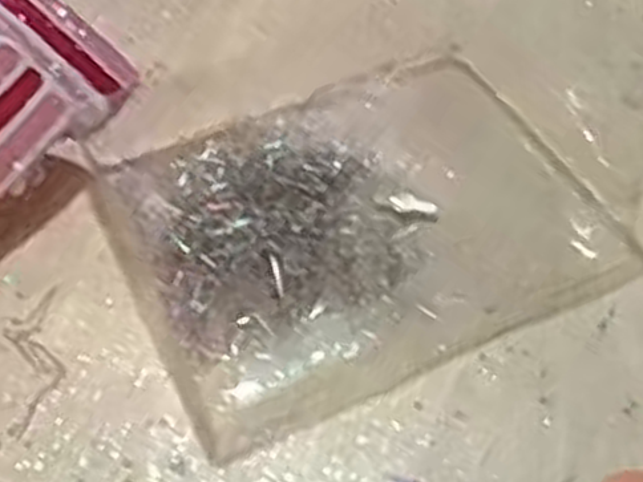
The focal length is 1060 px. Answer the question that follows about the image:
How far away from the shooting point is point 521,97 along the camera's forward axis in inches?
21.11

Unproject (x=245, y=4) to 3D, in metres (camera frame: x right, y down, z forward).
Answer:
(-0.043, -0.137, 0.613)

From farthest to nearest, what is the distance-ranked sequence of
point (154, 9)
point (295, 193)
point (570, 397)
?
point (154, 9) → point (295, 193) → point (570, 397)

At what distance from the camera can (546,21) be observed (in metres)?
0.587

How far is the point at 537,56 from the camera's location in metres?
0.562

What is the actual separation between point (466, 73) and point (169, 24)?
0.561ft

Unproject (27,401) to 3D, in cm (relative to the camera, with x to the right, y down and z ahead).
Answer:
(-11.3, 6.2, 43.7)

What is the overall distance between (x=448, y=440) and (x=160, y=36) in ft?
0.969

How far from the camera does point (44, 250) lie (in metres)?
0.491

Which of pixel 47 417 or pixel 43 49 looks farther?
pixel 43 49

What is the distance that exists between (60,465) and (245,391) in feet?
0.237

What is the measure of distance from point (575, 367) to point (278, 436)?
12.4cm

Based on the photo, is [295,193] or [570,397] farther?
[295,193]

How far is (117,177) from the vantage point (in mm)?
513

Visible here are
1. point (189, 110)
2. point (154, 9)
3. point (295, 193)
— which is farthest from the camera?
point (154, 9)

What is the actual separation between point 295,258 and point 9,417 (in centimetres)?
12.8

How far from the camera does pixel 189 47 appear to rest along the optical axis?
586 millimetres

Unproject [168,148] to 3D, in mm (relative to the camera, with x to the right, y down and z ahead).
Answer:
(-73, -46, 525)

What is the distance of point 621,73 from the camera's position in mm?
554

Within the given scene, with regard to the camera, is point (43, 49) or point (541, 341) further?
point (43, 49)

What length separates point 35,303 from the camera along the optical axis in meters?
0.472

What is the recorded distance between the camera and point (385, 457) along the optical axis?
1.342 ft

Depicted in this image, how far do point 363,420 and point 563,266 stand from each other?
0.117 m
